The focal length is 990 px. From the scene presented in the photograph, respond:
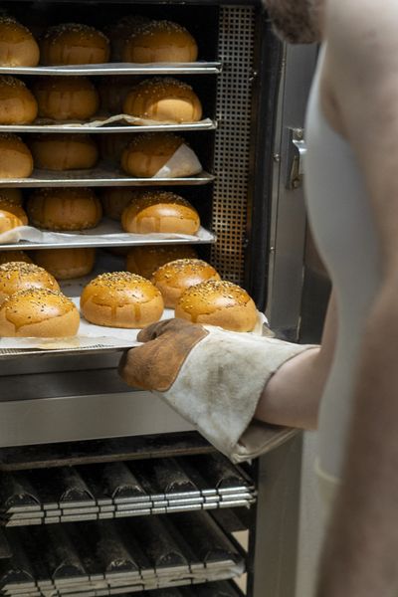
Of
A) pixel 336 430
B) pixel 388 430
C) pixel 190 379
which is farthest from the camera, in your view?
pixel 190 379

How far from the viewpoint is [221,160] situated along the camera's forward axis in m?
2.57

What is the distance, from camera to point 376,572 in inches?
31.6

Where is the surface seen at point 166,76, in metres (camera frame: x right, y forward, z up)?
(-0.09, 2.65, 0.60)

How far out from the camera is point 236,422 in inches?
69.8

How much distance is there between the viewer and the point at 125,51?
2570mm

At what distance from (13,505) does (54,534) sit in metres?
0.32

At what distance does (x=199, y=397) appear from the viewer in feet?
6.41

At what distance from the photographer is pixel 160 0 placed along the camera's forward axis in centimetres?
231

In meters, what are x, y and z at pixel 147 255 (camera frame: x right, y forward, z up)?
(-0.14, 2.72, 0.12)

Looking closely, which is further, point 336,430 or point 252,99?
point 252,99

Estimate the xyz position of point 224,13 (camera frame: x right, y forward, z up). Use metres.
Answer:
(0.06, 2.45, 0.71)

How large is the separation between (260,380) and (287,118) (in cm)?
95

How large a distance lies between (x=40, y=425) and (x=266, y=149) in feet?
2.84

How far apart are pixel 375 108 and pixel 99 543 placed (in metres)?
2.03

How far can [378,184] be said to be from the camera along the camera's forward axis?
0.83 metres

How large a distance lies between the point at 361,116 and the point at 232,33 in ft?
5.49

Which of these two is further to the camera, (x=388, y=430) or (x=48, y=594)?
(x=48, y=594)

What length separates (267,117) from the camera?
2.42 metres

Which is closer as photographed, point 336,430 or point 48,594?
point 336,430

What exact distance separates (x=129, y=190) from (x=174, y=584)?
1.09m

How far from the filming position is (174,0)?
91.0 inches

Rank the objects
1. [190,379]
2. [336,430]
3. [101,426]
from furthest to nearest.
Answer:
1. [101,426]
2. [190,379]
3. [336,430]
